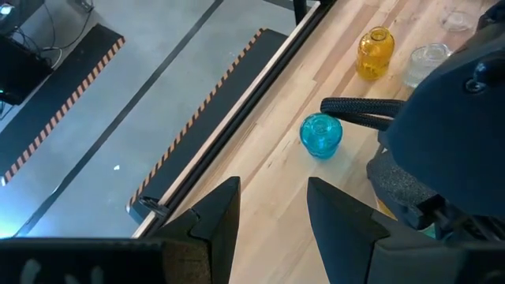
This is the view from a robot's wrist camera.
**Current distance from fingertips to the small amber vase at pixel (375, 47)?
Options: 30 inches | 17 inches**
17 inches

